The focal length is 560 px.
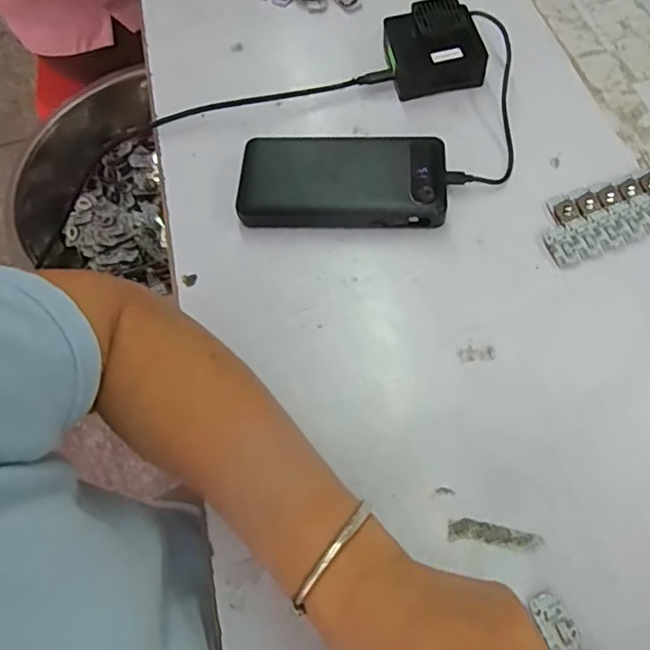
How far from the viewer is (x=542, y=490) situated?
343 millimetres

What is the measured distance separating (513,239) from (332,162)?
14.8 centimetres

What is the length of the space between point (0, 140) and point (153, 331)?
4.772ft

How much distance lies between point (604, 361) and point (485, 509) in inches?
4.84

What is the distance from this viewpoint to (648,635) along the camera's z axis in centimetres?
30.8

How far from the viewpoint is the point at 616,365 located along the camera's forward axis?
1.181ft

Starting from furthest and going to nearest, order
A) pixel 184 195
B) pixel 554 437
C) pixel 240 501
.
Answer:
1. pixel 184 195
2. pixel 554 437
3. pixel 240 501

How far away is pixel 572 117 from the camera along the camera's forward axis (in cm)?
44.0

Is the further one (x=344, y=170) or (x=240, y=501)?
(x=344, y=170)

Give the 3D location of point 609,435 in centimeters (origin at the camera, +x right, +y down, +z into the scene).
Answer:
(17.8, 6.7, 34.8)

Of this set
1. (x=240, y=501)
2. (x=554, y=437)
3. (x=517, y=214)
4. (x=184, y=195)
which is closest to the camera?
(x=240, y=501)

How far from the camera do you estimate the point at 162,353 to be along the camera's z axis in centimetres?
30.9

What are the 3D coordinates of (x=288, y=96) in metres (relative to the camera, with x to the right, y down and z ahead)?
(-0.031, -0.198, 0.468)

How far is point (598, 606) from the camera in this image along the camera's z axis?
31.7 cm

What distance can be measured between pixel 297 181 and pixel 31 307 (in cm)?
20.7

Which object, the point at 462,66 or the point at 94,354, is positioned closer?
the point at 94,354

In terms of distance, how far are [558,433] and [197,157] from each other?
1.135ft

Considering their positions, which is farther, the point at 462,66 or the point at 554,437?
the point at 462,66

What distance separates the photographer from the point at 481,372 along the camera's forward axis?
1.222ft

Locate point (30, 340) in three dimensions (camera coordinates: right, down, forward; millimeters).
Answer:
(-132, 5, 268)

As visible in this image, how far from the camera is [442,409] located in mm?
367

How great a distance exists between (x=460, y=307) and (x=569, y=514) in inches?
5.66

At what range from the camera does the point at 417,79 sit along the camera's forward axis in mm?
452
